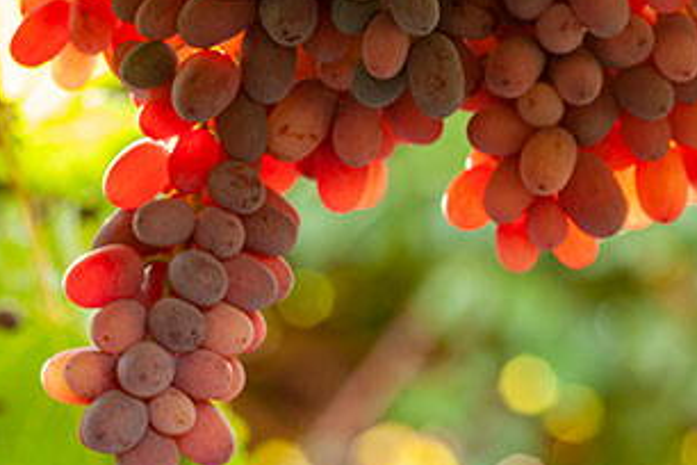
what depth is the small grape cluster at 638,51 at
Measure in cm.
Estimated at 48.3 cm.
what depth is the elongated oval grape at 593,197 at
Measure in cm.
Estimated at 48.9 cm.
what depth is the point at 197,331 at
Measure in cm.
Estimated at 45.2 cm.
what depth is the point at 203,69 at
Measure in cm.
Estimated at 46.7 cm.
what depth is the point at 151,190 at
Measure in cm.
Estimated at 48.0 cm.
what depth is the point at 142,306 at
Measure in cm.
Estimated at 45.8 cm.
